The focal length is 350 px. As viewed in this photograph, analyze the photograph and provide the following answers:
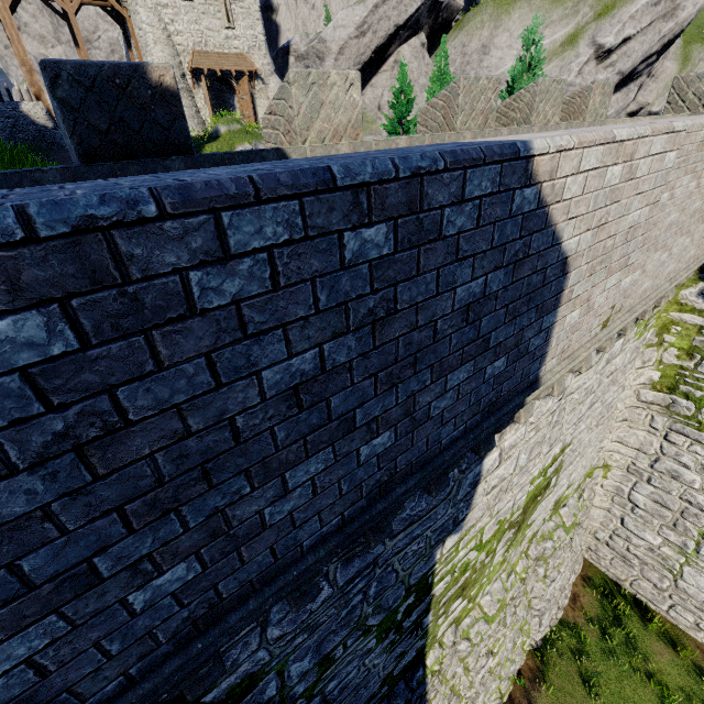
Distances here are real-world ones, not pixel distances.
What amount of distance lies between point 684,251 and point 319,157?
24.2 ft

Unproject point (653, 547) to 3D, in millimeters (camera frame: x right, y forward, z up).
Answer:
(10602, 12359, -6856)

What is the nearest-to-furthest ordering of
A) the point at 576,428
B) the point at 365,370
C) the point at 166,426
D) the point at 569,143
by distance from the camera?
the point at 166,426 < the point at 365,370 < the point at 569,143 < the point at 576,428

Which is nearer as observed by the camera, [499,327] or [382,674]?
[499,327]

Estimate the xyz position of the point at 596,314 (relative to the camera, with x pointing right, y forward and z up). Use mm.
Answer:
(3202, 4605, 497)

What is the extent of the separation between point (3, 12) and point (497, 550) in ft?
138

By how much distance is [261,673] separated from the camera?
386 centimetres

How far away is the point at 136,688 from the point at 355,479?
171cm

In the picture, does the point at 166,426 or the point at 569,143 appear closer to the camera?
the point at 166,426

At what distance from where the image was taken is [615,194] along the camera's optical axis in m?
3.53

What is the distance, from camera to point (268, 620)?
3553 millimetres

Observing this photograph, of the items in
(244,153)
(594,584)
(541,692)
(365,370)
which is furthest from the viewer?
(594,584)

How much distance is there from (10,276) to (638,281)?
6760 millimetres

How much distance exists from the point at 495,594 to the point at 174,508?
10862 mm

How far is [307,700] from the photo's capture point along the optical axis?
4.90 meters

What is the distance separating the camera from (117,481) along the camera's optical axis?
4.96ft

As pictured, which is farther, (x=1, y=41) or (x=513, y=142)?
(x=1, y=41)

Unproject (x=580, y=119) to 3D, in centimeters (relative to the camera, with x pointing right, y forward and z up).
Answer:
(693, 1068, 706)

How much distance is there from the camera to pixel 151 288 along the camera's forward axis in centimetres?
131

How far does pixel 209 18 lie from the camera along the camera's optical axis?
28297 millimetres

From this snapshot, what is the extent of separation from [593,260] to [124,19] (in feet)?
139

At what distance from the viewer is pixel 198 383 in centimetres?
157

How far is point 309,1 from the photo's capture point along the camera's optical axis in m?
49.3
